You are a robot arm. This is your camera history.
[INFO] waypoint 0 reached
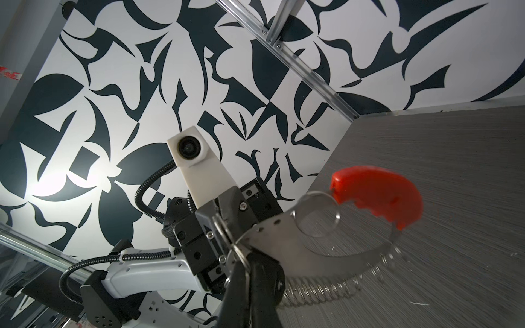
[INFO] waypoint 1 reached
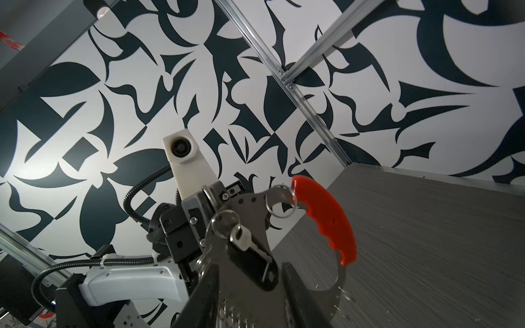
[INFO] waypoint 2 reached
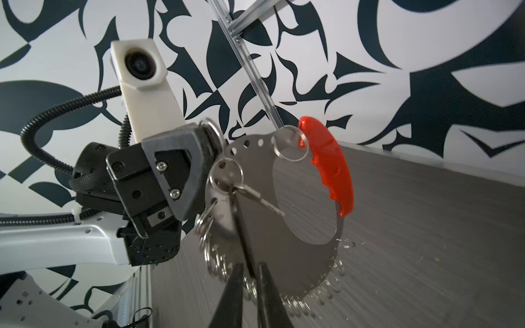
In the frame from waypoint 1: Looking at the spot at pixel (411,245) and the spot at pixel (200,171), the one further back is the spot at pixel (411,245).
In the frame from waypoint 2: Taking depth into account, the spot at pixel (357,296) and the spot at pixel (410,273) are 3.5in apart.
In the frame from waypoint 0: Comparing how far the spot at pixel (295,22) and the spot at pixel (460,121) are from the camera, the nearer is the spot at pixel (460,121).
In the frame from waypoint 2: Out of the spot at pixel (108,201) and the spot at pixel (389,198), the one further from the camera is the spot at pixel (389,198).
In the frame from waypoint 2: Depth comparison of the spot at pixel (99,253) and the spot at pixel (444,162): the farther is the spot at pixel (444,162).
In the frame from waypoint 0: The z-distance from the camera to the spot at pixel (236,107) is 26.5in.
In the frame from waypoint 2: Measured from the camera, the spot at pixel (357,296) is 12.1in away.
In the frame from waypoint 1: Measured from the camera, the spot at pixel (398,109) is 17.1in away.
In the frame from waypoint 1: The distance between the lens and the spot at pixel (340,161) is 30.7in.
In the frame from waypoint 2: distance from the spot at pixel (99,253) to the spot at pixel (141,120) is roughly 7.4in
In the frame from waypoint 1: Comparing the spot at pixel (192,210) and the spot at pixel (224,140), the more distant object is the spot at pixel (224,140).
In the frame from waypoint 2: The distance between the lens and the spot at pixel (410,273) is 11.5in.
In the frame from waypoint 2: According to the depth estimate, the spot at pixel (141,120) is 6.2in from the camera.
